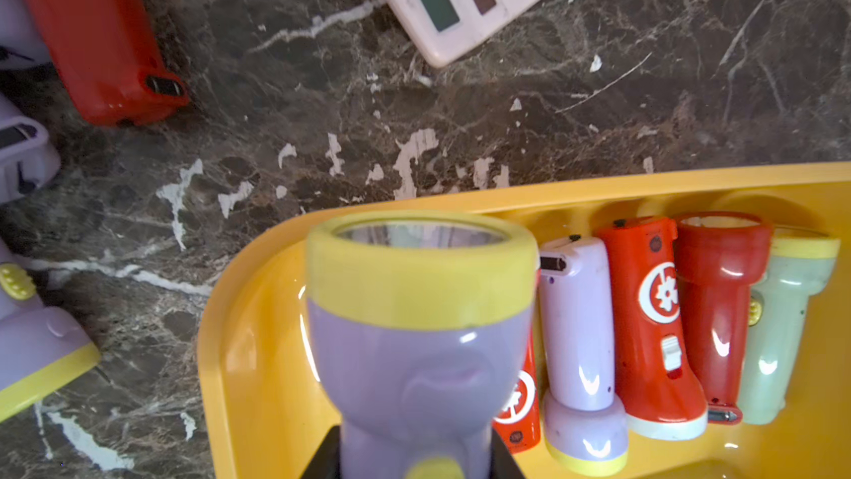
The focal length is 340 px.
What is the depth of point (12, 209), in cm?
16.1
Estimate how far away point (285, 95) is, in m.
0.171
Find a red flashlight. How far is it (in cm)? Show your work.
Position in the image: (723, 246)
Edge pixels: (724, 212), (724, 423)
Apparent size = 423 − 212 = 211 px
Physical size ≈ 12.2 cm
Distance from the camera = focal length × physical size ÷ apparent size = 340 × 12.2 ÷ 211 = 19.7 cm
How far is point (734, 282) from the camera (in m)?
0.188
